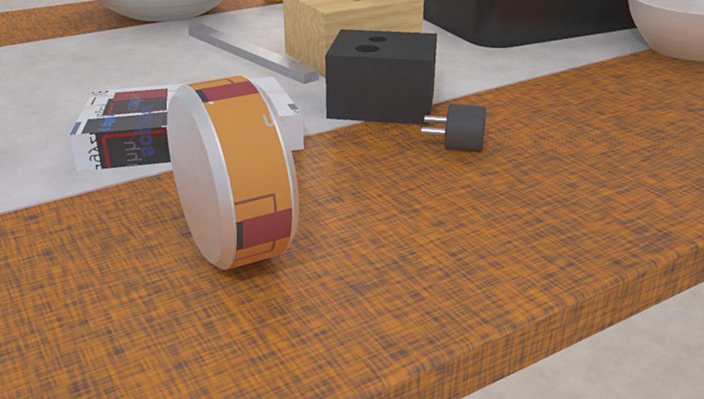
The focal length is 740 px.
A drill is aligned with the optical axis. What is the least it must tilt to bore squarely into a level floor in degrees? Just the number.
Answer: 61
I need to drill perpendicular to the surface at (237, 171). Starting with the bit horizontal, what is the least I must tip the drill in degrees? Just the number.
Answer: 28
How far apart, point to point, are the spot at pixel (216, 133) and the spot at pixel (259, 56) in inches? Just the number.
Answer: 12
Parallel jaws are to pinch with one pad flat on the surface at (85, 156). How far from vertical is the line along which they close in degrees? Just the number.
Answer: 90
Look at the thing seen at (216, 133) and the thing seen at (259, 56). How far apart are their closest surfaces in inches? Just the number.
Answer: 7
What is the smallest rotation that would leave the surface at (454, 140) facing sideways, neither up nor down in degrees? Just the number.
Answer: 5
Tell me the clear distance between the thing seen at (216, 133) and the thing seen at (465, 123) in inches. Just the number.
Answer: 5
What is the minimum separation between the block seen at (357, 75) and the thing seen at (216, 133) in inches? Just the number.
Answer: 5
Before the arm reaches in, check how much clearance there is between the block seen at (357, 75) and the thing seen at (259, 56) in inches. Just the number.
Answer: 1
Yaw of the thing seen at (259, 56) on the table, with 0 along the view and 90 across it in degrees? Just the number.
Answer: 42
